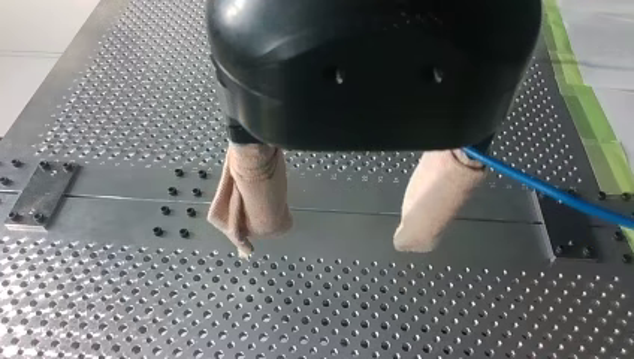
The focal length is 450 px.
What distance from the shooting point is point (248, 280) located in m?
0.487

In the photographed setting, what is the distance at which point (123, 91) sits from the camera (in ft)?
2.237

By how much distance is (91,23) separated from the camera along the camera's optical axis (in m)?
0.799

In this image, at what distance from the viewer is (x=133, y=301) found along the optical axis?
0.471m

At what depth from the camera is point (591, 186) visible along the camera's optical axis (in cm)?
57.2

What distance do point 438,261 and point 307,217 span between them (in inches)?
6.22

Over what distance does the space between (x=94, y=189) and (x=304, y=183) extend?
0.846 feet

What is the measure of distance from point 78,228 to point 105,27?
1.410 feet

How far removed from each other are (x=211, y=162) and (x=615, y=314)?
0.491m

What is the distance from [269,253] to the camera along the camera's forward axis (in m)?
0.508

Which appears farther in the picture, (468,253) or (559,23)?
(559,23)

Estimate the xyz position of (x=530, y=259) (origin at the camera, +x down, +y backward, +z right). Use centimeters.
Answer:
(7.3, -50.6, 23.0)

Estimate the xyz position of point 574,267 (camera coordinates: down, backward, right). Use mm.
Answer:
(80, -500, 277)

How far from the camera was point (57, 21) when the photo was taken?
3.593 feet

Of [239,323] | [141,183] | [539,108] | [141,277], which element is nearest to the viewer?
[239,323]

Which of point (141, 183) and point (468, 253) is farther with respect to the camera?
point (141, 183)

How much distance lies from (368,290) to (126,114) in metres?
0.428

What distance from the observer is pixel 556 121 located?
646 mm

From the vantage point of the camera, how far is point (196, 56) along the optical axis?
738 millimetres

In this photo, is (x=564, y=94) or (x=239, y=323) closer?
(x=239, y=323)

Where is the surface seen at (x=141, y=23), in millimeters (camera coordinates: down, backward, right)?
(-299, -799, -317)

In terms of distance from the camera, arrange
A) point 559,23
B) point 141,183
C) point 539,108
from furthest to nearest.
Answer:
point 559,23 → point 539,108 → point 141,183

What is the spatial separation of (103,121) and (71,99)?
78mm
